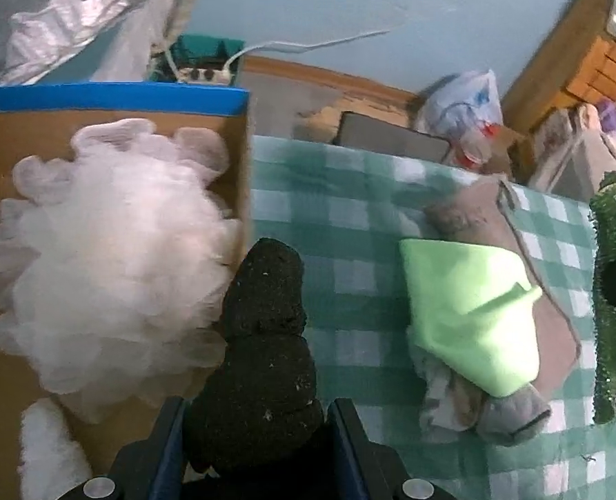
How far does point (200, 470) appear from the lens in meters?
0.094

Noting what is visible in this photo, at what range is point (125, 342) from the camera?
19.5 cm

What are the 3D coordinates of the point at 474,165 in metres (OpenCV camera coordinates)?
(0.510, -0.265, 1.203)

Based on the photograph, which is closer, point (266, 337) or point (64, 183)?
point (266, 337)

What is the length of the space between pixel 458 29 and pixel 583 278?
1076 millimetres

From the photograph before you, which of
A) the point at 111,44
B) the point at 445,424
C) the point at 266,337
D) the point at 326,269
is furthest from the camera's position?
the point at 111,44

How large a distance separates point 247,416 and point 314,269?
24.5cm

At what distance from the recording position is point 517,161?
128.0cm

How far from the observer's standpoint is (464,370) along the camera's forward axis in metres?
0.283

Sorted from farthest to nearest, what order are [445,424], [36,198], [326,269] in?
[326,269], [445,424], [36,198]

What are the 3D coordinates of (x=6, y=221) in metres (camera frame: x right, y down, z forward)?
(-0.157, -0.020, 0.181)

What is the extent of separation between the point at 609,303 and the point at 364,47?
1.345m

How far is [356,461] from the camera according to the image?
0.087 metres

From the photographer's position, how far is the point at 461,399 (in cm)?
28.8

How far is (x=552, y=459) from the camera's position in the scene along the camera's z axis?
314mm

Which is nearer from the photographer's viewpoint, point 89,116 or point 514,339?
point 89,116

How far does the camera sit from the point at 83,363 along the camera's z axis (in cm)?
18.4

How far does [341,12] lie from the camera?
1172 mm

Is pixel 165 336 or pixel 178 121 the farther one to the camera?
pixel 178 121

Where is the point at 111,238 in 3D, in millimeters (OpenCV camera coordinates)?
(-94, -7, 188)

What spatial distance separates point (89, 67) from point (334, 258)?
2.219 feet

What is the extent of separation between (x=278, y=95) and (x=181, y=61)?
344mm

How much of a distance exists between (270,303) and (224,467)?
0.044 m
